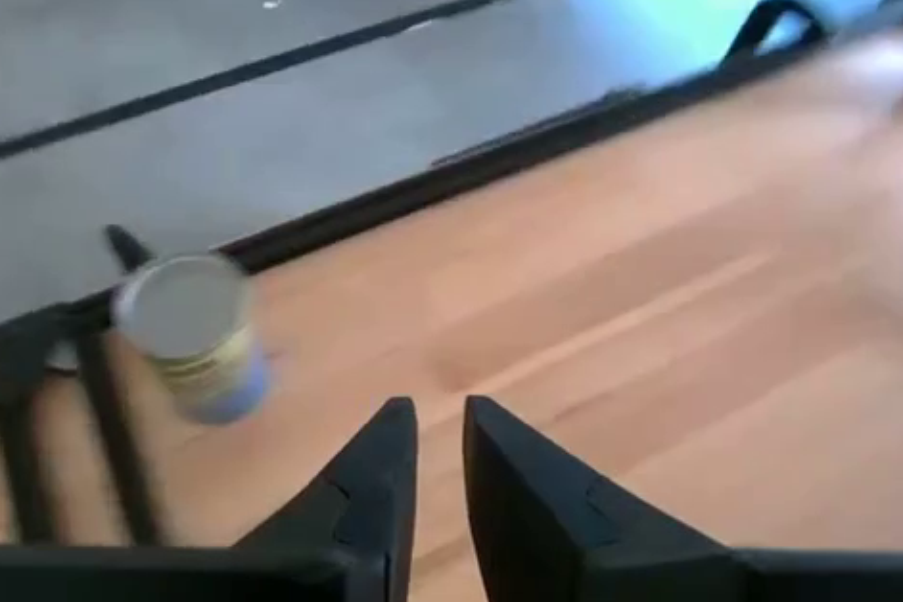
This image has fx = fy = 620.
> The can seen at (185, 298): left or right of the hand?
Easy: left.
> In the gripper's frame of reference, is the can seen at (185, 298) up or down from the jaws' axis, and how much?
It's 0.049 m down.
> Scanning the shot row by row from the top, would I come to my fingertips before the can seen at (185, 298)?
No.
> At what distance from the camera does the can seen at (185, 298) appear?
Maybe 0.331 m.
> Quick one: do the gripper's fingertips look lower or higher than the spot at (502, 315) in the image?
The gripper's fingertips are lower in the image.
